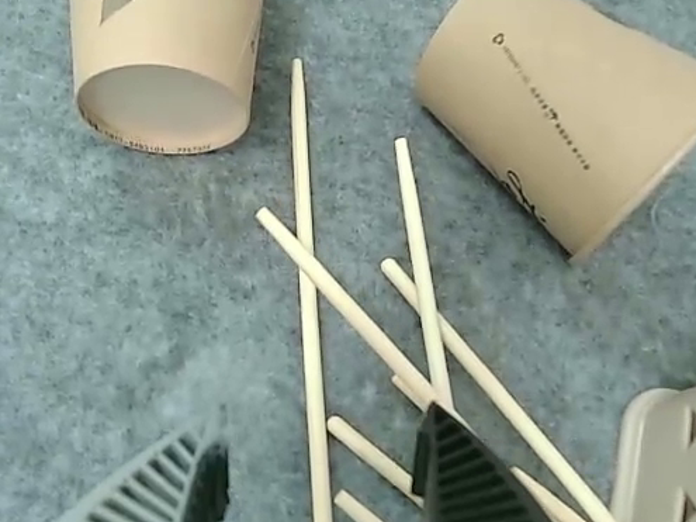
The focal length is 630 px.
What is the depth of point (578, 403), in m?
0.210
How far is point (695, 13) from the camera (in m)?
0.271
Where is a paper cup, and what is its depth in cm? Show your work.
Position in the image: (166, 62)
Edges: (73, 72), (255, 72)
Size in the image = 255 - 73 = 182 px
True size ≈ 5.3 cm
Depth = focal length * true size / size in the image = 630 * 5.3 / 182 = 18.3 cm
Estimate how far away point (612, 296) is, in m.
0.224
